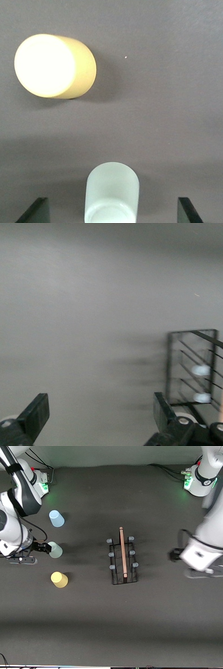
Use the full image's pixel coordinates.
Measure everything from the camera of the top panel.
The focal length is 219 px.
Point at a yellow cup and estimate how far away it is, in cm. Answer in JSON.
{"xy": [54, 65], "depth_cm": 19.7}
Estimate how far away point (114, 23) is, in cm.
26.7
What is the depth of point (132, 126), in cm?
29.9
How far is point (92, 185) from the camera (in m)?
0.275
